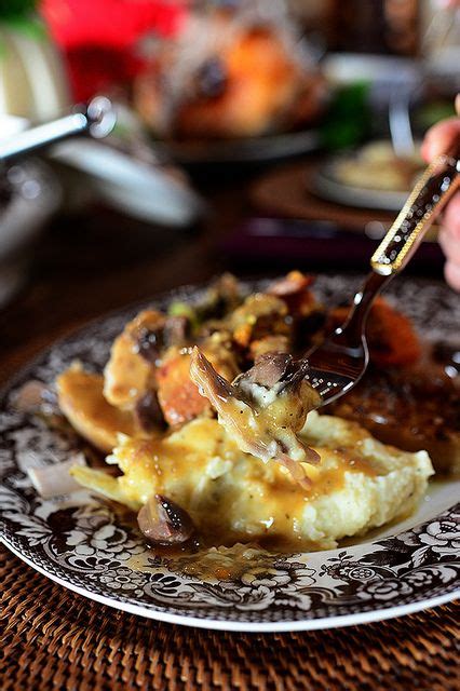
How big is the depth gap between the blurred background plate at column 241, row 149 and the plate of food at column 368, row 177?
[A] 29 cm
[B] 19 cm
A

Point column 379, row 224 or point column 378, row 363: which one is farther away from the camera?
[A] point column 378, row 363
[B] point column 379, row 224
B

how far between the blurred background plate at column 241, row 149 and the plate of food at column 368, row 177
[A] 88 cm
[B] 55 cm
[C] 140 cm
[D] 35 cm
D

